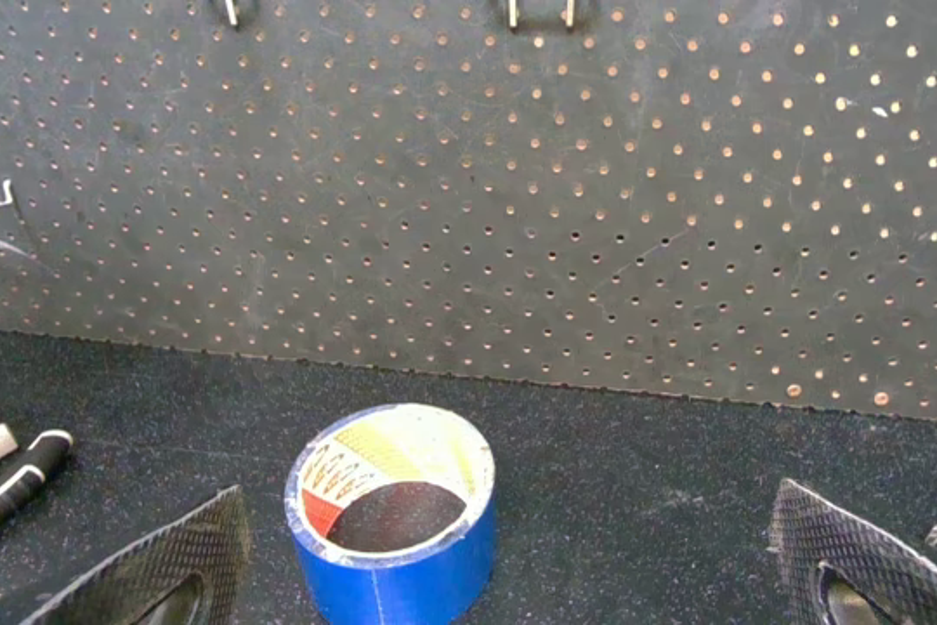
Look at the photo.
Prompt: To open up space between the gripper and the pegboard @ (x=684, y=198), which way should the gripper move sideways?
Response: Left

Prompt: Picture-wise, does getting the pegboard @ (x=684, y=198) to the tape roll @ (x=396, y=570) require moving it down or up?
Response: Down

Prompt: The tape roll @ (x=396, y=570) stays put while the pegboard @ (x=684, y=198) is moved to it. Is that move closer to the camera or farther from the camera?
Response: Closer

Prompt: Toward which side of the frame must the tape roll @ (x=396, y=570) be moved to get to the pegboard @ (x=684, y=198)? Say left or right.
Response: Right

